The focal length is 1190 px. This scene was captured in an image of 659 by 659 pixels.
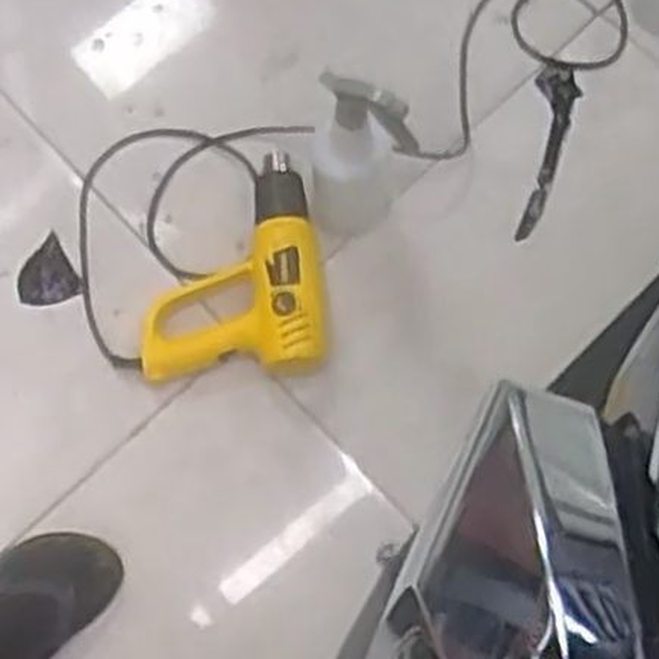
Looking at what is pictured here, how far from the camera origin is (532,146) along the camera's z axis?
139.4cm

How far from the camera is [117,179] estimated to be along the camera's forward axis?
1.398 metres

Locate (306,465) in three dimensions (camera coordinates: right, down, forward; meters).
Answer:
(-0.025, 0.149, 1.325)

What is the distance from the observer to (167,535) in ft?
4.283

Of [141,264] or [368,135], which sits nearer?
[368,135]

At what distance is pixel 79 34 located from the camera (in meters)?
1.513

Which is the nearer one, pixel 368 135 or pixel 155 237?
pixel 368 135

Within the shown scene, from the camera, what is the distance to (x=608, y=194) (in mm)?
1385

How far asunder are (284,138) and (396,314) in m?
0.245

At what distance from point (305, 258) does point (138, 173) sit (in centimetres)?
25.8

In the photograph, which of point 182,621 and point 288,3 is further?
point 288,3

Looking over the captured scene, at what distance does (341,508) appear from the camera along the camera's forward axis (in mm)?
1329

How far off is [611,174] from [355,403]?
401 millimetres

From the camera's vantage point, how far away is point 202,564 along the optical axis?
4.349ft

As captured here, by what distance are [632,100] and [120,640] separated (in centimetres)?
85.4

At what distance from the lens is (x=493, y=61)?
142.1 cm

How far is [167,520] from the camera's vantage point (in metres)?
1.308

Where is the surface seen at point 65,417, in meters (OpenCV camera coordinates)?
(-0.303, 0.101, 1.372)

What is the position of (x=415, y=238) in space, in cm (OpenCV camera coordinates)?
(9.9, -10.5, 136.8)

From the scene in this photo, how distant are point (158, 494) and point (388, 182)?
0.441 meters

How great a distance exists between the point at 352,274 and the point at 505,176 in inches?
8.45
